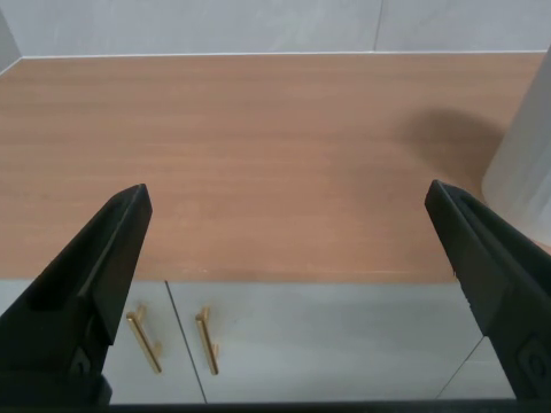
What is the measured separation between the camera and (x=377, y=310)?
1.429ft

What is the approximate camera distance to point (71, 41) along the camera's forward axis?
0.81 metres

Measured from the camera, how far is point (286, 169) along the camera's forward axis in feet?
1.65

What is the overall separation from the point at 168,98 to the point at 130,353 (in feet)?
1.41

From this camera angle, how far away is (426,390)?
25.55 inches

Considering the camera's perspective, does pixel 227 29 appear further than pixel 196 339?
Yes

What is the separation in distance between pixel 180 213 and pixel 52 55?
65.9 cm

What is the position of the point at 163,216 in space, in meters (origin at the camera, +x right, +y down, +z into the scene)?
(-0.130, 0.011, 0.430)

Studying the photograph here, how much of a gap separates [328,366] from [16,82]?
78.9 centimetres

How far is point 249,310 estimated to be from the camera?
1.405 feet

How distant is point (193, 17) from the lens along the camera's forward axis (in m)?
0.78

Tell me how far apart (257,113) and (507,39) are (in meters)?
0.61

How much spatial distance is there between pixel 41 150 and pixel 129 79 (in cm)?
26.0

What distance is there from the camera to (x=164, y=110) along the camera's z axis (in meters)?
0.63

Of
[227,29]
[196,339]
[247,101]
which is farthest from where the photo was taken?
[227,29]

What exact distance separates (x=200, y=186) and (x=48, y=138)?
0.925 feet

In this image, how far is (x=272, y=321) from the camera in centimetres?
44.9

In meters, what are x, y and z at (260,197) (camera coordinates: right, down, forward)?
(-0.018, -0.011, 0.457)

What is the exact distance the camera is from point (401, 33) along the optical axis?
81.2cm

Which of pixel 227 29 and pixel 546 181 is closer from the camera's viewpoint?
pixel 546 181

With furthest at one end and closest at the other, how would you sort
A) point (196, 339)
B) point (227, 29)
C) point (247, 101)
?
point (227, 29) → point (247, 101) → point (196, 339)

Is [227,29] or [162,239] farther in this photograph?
[227,29]

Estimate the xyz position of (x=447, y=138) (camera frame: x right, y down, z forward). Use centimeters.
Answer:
(25.7, -10.3, 56.4)
